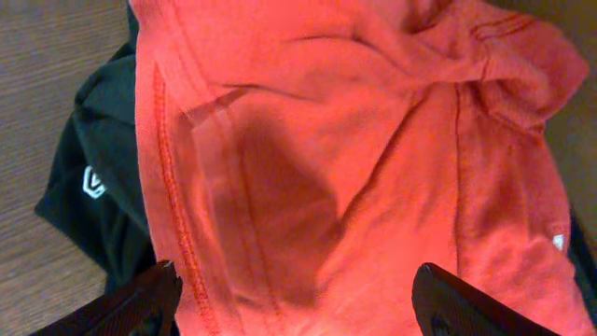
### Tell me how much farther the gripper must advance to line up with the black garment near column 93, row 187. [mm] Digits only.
45

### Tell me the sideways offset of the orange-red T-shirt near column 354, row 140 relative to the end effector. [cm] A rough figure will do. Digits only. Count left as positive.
-3

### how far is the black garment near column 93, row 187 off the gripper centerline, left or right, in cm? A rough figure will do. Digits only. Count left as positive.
9

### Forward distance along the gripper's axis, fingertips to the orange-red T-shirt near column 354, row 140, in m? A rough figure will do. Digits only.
0.06

